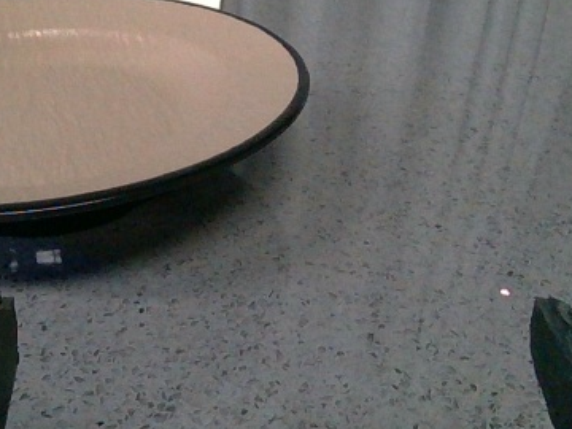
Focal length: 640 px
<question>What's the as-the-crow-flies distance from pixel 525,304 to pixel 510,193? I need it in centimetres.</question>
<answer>Approximately 8 centimetres</answer>
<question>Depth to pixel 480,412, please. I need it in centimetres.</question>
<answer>Approximately 19 centimetres</answer>
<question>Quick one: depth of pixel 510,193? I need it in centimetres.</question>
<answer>Approximately 29 centimetres</answer>
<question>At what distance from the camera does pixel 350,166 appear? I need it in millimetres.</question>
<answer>Approximately 302 millimetres</answer>
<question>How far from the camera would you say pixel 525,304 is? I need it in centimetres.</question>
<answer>Approximately 23 centimetres</answer>
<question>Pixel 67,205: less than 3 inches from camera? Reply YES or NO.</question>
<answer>NO</answer>
